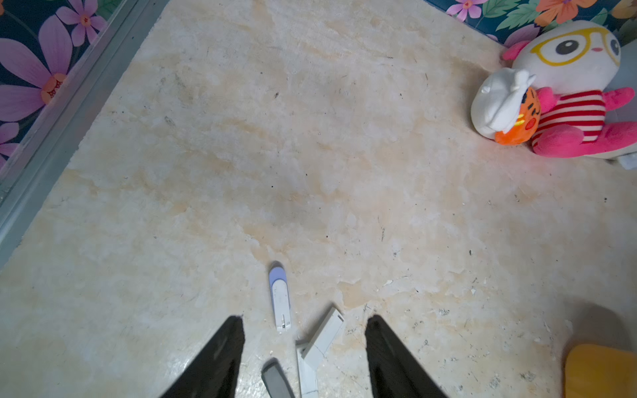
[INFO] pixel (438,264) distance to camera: 11.2 inches.
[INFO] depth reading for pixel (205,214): 9.4 inches.
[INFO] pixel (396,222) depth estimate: 11.2 inches.
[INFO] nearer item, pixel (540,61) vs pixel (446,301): Pixel (446,301).
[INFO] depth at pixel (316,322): 9.5 inches.
